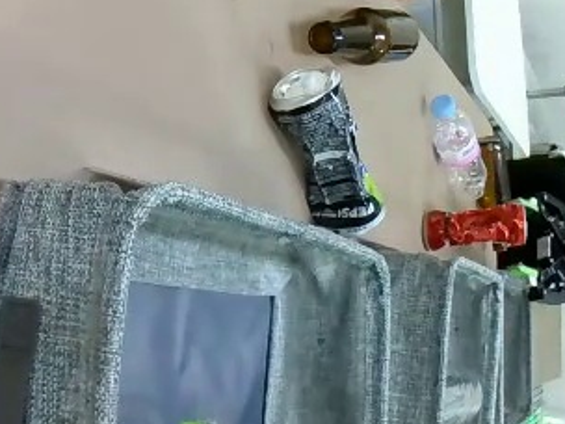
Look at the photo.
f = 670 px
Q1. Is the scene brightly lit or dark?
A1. The scene is brightly lit.

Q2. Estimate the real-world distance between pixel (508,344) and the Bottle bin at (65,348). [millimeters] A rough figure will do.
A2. 925

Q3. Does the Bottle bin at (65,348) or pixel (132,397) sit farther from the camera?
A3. pixel (132,397)

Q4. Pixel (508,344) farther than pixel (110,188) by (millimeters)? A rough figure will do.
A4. 784

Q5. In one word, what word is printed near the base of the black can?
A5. Pepsi

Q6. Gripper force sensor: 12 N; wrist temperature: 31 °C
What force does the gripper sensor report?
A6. The gripper force sensor reports 12 N.

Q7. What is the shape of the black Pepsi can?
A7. A dented, crumpled cylinder

